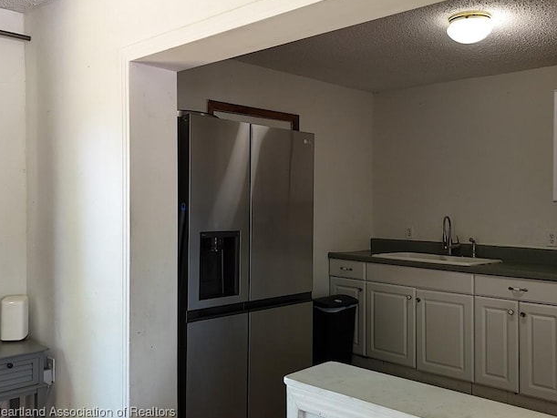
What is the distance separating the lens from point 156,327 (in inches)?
88.1

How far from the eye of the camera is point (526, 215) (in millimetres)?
3946

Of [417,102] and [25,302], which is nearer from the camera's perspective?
[25,302]

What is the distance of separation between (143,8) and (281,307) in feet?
5.55

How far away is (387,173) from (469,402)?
381cm

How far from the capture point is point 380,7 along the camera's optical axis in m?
1.48

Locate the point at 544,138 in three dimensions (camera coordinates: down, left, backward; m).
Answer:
(-0.50, -1.90, -3.86)

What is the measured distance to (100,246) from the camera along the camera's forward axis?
2332 millimetres

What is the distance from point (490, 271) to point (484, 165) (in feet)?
3.50

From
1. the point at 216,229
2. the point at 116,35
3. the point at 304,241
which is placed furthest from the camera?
the point at 304,241

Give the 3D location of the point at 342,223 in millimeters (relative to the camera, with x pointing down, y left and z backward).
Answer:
(123, -538, -4573)

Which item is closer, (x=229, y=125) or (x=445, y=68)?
(x=229, y=125)

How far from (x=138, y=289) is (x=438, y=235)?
290 cm

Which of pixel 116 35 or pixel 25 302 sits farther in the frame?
pixel 25 302

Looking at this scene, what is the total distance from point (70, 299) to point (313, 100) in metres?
2.53

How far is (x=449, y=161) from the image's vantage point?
4.35 m

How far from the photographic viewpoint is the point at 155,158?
7.31 ft

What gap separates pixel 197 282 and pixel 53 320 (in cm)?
74

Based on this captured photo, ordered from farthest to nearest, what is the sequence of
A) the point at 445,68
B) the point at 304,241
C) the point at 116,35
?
the point at 445,68
the point at 304,241
the point at 116,35

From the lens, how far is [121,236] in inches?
86.6

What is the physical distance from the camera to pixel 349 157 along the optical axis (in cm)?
464

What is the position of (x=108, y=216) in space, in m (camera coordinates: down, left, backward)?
(0.03, 0.71, -2.27)

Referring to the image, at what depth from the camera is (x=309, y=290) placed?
317cm
